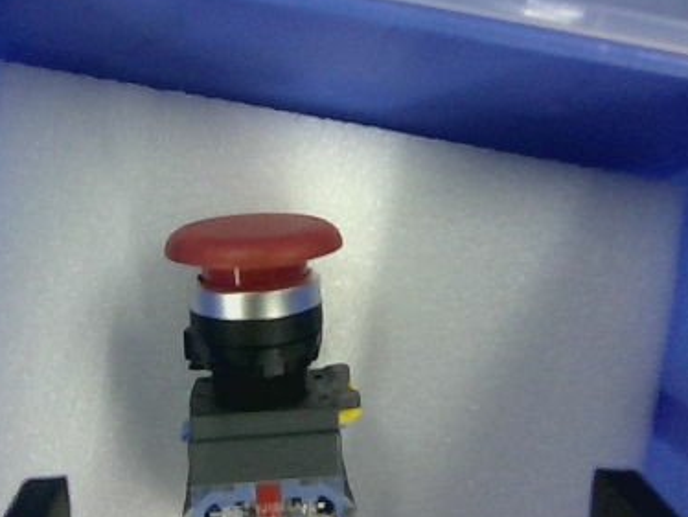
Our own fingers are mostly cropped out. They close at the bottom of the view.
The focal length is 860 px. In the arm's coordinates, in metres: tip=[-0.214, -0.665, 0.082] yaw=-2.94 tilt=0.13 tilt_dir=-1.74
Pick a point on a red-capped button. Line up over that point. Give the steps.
Red-capped button: at (245, 251)
Going straight down, the gripper lands at: (318, 470)
Offset right in the image ≈ -0.014 m
Offset up in the image ≈ 0.045 m
Image right, in the arm's axes = (cos(yaw), sin(yaw)) = (cos(-2.94), sin(-2.94)) = (-0.980, -0.200)
Image up, in the arm's axes = (-sin(yaw), cos(yaw)) = (0.200, -0.980)
Move = offset right × image right + offset up × image up = -0.014 × (-0.980, -0.200) + 0.045 × (0.200, -0.980) = (0.023, -0.041) m
Target = tip + move = (-0.214, -0.665) + (0.023, -0.041) = (-0.191, -0.706) m
Length of the move = √(0.023² + (-0.041)²) = 0.047 m
Lined up already (within 0.02 m)? 0.047 ≥ 0.02, so no
